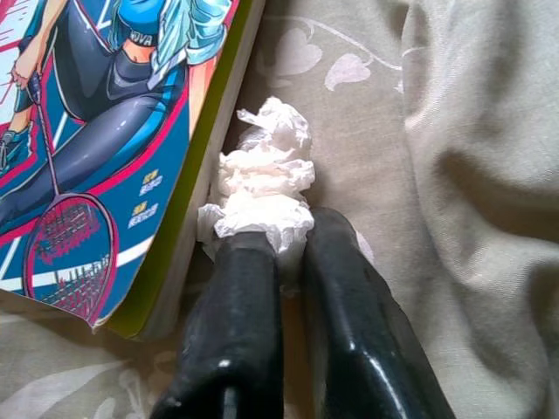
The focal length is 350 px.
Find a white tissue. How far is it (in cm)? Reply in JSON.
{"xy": [260, 179], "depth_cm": 10.4}
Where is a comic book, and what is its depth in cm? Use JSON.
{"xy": [106, 78], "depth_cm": 12.6}
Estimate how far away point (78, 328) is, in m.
0.116
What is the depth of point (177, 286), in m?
0.099
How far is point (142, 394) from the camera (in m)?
0.106
